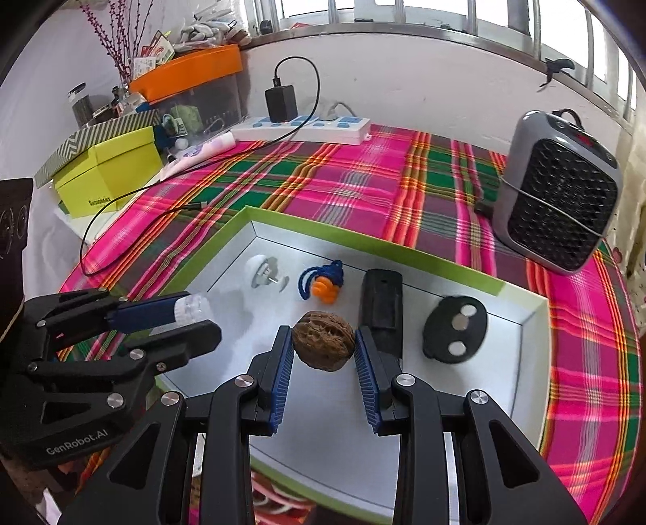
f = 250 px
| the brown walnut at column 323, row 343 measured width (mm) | 29 |
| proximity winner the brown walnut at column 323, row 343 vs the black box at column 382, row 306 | brown walnut |
